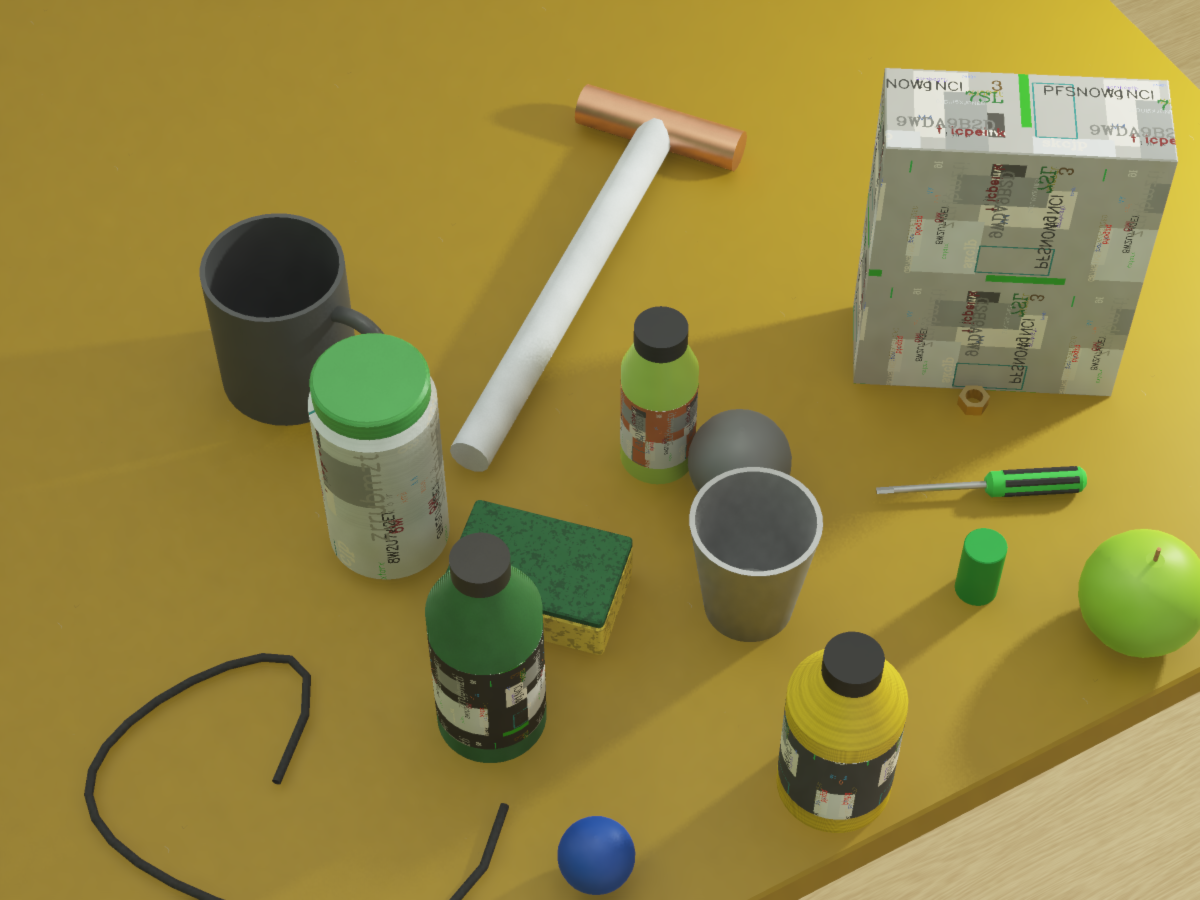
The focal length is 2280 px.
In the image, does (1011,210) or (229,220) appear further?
(229,220)

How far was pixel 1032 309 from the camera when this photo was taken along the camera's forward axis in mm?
1305

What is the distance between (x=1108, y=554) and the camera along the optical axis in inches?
48.30

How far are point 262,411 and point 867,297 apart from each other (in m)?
0.36

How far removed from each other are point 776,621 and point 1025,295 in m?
0.24

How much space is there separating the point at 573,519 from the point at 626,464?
0.05 m

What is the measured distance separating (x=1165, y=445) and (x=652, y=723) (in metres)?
0.36

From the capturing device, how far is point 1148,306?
1.41 m

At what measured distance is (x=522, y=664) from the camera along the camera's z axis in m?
1.15

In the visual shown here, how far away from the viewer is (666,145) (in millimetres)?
1466

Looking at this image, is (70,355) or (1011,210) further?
(70,355)

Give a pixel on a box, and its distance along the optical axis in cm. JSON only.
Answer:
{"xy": [1009, 229], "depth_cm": 125.4}

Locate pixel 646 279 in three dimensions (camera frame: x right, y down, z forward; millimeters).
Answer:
(29, -106, 1421)

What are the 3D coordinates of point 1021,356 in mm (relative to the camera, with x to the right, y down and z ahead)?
(248, -55, 1339)

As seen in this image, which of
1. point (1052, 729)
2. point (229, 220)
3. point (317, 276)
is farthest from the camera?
point (229, 220)

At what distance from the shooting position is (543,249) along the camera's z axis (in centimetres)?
143.6

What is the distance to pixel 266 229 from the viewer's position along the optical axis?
4.367 feet

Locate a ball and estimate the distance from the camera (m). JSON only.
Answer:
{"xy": [596, 855], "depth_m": 1.141}

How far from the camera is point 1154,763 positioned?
2.22 meters
